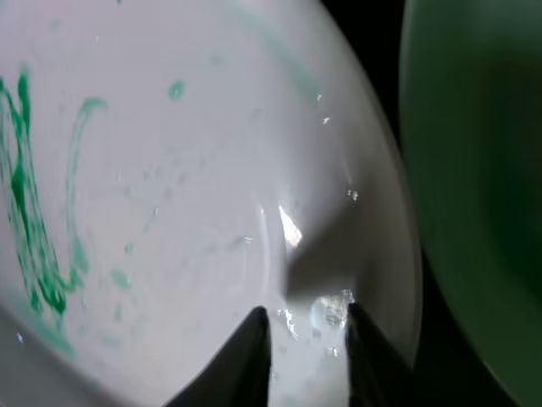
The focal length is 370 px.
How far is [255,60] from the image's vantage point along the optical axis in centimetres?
8.2

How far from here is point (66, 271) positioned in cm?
14.0

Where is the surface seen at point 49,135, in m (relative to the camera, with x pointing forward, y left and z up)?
(0.120, 0.069, 0.021)

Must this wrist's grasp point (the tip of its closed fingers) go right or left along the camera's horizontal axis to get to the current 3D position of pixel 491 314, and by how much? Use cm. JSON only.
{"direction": "right", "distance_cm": 4.3}

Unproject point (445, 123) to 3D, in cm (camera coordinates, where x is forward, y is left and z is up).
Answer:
(7.1, -3.6, 1.6)

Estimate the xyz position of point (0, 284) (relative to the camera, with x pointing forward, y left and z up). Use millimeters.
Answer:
(160, 111, -33)

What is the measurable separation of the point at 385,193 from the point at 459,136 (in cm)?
1.9

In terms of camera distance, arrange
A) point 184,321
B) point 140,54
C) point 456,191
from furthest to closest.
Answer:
point 184,321 > point 140,54 > point 456,191

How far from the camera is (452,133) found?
0.072m

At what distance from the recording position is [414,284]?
0.266 ft

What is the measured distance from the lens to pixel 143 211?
0.114 m

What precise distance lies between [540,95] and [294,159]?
0.052 metres

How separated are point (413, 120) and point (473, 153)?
1.4 cm

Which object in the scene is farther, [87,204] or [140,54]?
[87,204]

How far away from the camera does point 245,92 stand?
0.283ft

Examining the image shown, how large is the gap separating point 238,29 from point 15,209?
11.1cm

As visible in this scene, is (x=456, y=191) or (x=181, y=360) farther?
(x=181, y=360)

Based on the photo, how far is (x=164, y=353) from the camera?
0.434 ft

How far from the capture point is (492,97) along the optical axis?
68 mm

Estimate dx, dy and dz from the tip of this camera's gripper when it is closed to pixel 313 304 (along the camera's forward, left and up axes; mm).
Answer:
(2, -3, 8)

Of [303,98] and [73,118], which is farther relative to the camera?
[73,118]

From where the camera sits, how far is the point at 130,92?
10.1cm

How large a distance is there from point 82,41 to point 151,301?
3.16 inches

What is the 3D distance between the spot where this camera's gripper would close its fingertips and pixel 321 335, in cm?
0.7

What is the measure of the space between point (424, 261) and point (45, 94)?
11.7cm

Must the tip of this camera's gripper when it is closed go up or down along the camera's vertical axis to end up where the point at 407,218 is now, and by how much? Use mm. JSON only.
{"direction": "up", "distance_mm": 31}

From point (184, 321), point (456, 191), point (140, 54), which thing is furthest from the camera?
point (184, 321)
